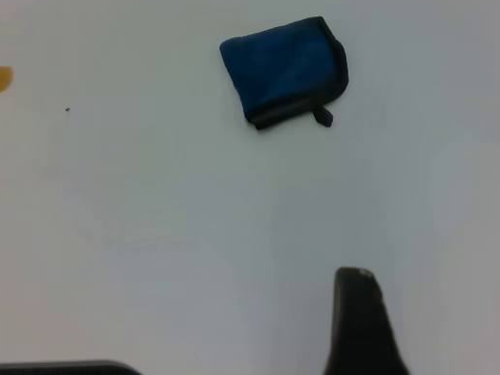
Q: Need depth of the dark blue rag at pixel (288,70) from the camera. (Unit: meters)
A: 0.572 meters or so.
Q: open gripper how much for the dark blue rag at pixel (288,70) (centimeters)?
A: Maybe 11.2 centimeters.
